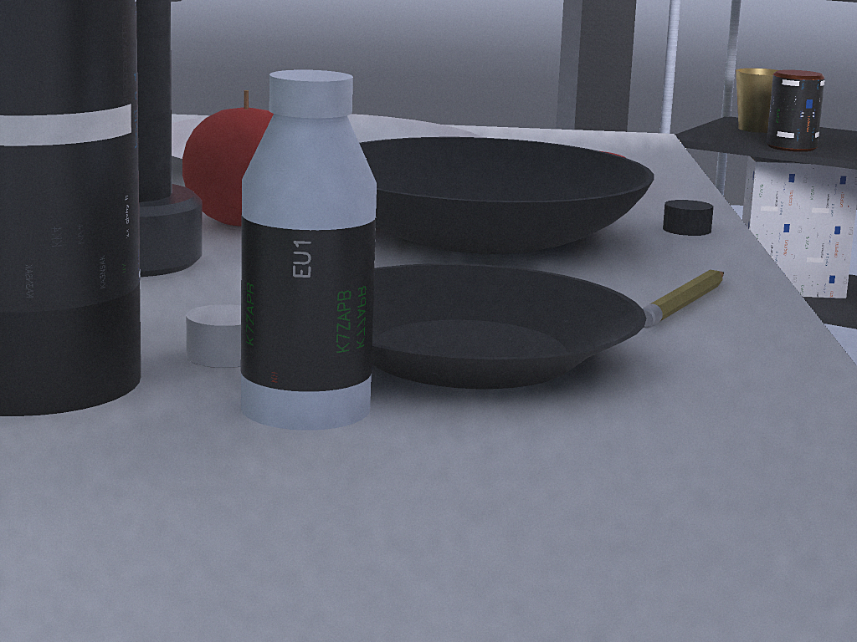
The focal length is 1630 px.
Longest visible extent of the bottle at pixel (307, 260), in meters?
0.131 metres

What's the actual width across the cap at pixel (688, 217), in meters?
0.027 metres

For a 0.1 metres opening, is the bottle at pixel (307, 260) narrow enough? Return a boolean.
True

